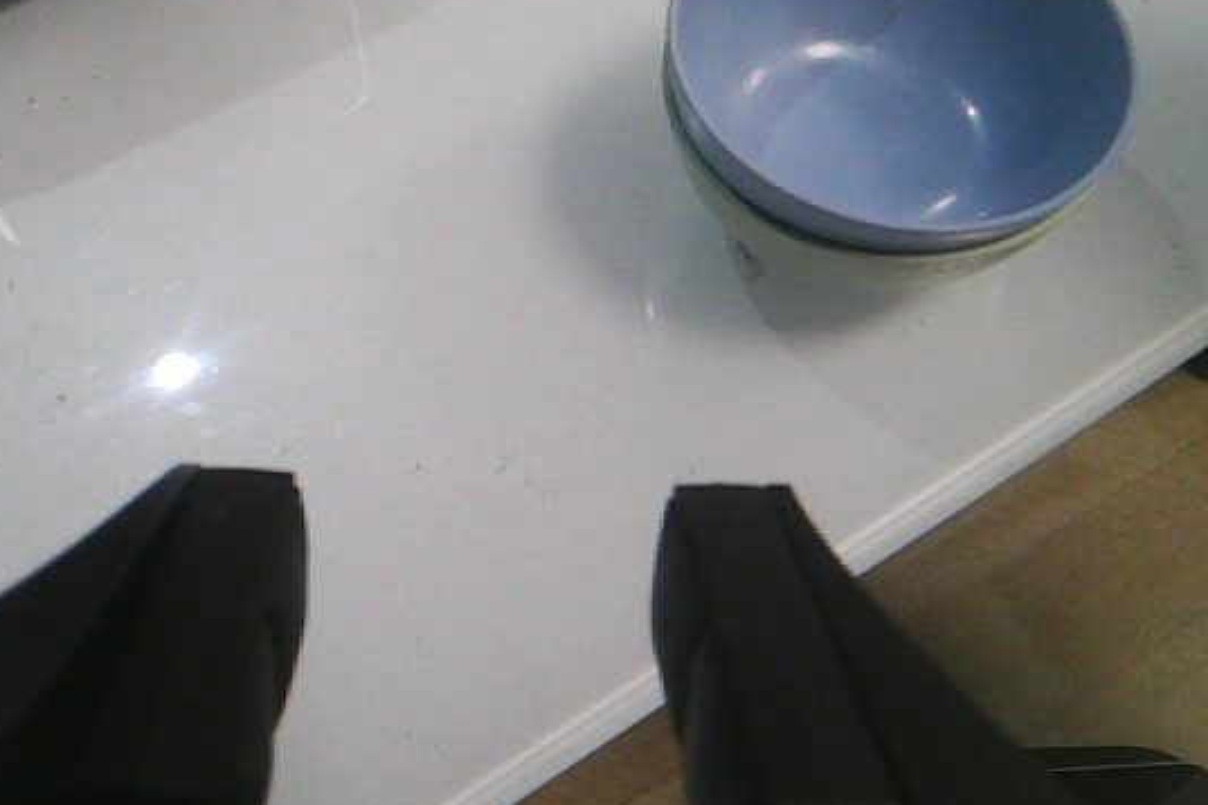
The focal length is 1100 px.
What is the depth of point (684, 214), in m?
0.381
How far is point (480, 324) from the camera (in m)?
0.368
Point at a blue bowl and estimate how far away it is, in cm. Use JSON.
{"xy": [900, 73], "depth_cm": 37.7}
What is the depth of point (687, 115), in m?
0.318
